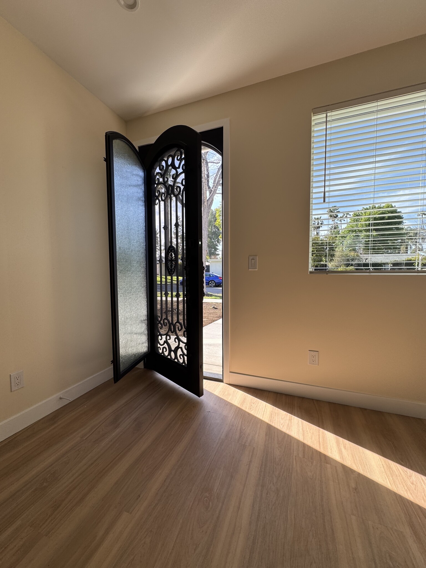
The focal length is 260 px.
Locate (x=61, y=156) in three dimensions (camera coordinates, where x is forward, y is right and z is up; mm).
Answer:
(2004, -1192, 1000)

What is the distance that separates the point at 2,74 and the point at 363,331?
3.00 meters

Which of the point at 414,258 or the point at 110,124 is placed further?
the point at 110,124

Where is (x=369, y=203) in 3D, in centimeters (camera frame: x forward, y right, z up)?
(190, 117, 60)

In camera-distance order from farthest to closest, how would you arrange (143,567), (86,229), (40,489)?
(86,229), (40,489), (143,567)

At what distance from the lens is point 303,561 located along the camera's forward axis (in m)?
0.96

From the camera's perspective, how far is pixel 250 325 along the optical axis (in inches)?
89.7

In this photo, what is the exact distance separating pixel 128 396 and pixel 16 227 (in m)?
1.53

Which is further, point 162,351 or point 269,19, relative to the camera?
point 162,351

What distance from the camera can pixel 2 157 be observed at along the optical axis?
1606 millimetres

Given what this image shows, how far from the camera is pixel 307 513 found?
1146mm

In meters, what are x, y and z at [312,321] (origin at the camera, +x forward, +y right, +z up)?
(2.08, 0.81, -0.31)

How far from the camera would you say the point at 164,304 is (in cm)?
242

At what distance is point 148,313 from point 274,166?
175 cm

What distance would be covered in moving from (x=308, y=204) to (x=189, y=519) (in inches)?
82.2

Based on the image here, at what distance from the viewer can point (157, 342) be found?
2.52 meters

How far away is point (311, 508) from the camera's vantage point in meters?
1.17

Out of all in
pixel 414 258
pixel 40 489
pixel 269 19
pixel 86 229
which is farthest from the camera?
pixel 86 229

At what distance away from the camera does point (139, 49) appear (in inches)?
69.3

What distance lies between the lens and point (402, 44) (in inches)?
67.8

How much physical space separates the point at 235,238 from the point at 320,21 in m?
1.46

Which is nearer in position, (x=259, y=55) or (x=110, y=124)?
(x=259, y=55)

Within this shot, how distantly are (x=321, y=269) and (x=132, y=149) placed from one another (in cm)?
188
